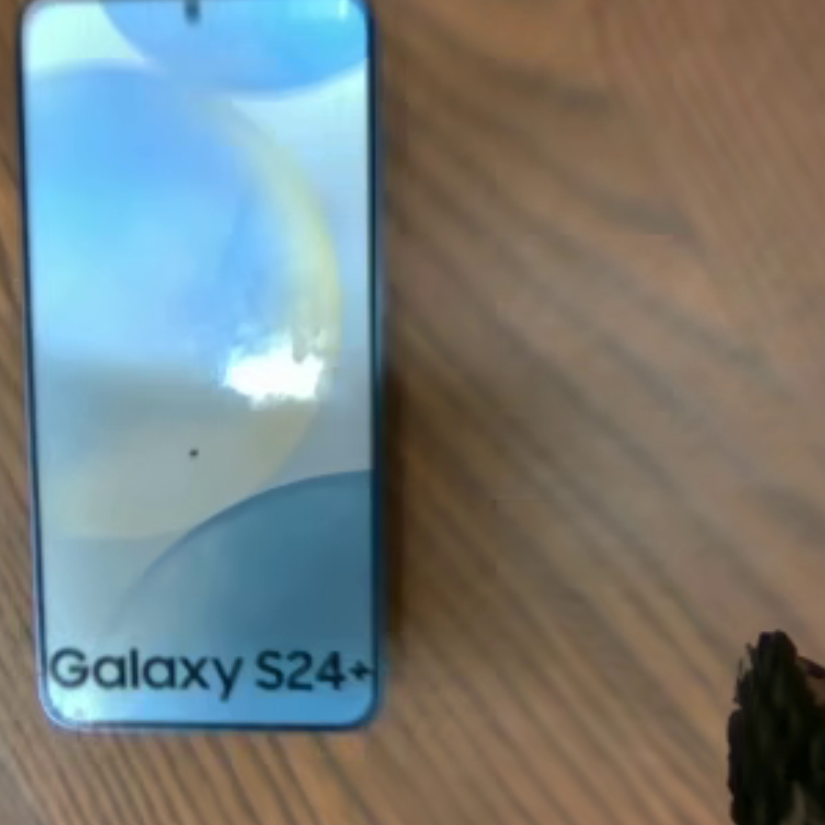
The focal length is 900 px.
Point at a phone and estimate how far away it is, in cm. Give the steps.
Position in the image: (194, 86)
Edge pixels: (29, 361), (379, 354)
Apparent size = sqrt((379 - 29)^2 + (361 - 354)^2) = 350 px
Actual size: about 7.4 cm
Depth = focal length * actual size / apparent size = 900 * 7.4 / 350 = 19.0 cm
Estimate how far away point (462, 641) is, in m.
0.20
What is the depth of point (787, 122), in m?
0.19
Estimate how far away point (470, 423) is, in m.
0.20
